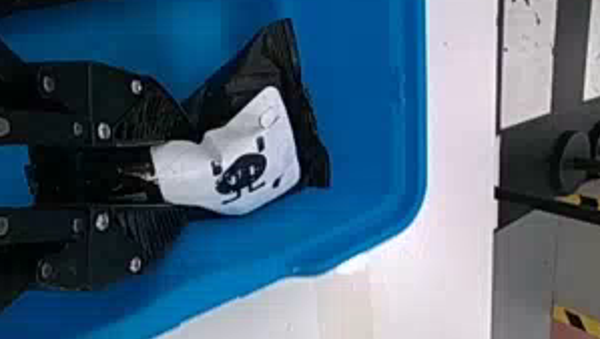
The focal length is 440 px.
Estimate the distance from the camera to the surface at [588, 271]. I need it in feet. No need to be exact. 7
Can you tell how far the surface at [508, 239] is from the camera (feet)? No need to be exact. 6
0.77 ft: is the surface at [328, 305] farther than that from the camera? Yes
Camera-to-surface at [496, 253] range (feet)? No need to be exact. 6
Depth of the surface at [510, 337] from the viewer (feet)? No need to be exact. 7
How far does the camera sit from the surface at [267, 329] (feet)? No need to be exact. 1
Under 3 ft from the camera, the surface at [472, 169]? Yes
